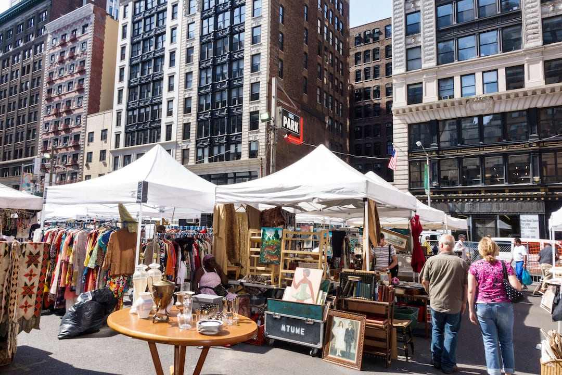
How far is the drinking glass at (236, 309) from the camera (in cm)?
516.8
